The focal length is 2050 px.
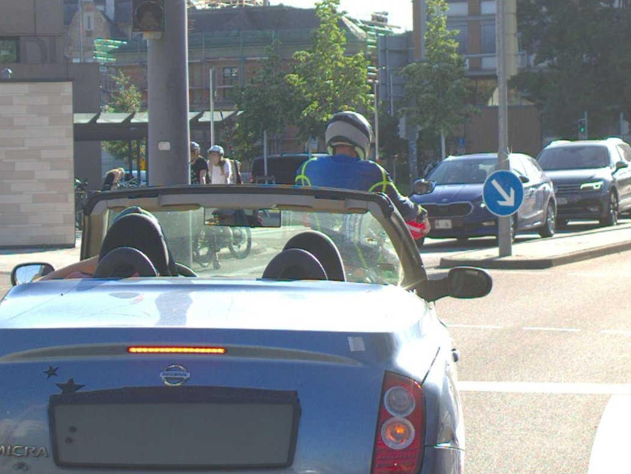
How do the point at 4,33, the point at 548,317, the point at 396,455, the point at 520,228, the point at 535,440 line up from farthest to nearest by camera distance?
1. the point at 4,33
2. the point at 520,228
3. the point at 548,317
4. the point at 535,440
5. the point at 396,455

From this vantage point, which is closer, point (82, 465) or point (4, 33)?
point (82, 465)

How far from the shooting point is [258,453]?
5886 millimetres

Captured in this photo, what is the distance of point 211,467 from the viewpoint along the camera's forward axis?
585 centimetres

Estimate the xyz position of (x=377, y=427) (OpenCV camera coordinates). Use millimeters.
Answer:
(176, 538, 5845)

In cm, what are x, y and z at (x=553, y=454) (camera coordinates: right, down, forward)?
(122, 111, 1061)

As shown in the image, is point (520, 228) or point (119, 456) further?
point (520, 228)

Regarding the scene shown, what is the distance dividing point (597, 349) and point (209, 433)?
34.6ft

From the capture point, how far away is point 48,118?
34577 millimetres

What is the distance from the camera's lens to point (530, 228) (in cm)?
3260

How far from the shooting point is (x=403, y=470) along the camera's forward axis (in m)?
5.78

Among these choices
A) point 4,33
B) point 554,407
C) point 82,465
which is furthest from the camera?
point 4,33

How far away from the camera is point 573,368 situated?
14827 mm

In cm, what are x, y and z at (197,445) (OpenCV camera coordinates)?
(-34, 60, 590)

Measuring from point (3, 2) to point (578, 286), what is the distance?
51355mm

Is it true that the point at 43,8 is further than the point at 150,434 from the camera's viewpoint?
Yes

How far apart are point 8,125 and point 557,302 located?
52.5 ft

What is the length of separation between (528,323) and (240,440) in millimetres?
12864

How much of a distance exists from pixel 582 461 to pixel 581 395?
112 inches

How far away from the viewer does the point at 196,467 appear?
5872mm

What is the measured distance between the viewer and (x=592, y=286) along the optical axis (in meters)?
23.1

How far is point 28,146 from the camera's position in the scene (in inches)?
1360

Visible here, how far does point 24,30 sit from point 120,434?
67.3 metres
